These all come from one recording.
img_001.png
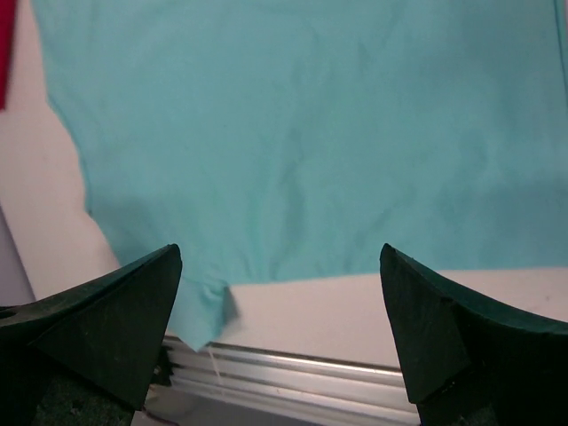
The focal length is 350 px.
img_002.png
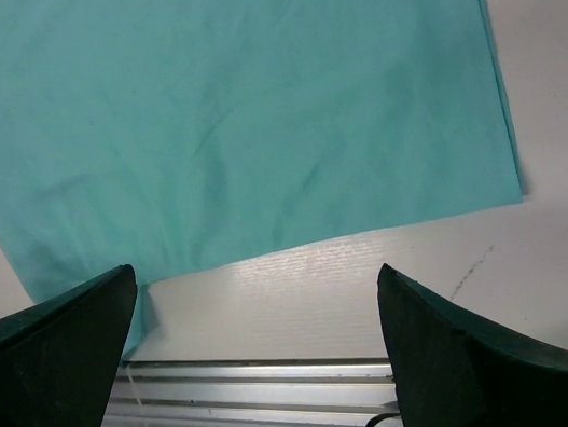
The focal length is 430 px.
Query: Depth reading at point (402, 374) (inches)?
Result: Roughly 5 in.
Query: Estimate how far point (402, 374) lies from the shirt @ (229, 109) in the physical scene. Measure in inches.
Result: Roughly 11 in.
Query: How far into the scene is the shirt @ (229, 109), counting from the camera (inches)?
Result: Roughly 14 in.
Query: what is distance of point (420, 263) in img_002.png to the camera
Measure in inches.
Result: Roughly 13 in.
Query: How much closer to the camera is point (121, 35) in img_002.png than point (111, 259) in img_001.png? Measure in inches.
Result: 6 in.
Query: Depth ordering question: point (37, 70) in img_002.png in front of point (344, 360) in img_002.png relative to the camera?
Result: No.
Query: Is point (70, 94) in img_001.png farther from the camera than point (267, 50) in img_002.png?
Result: Yes.
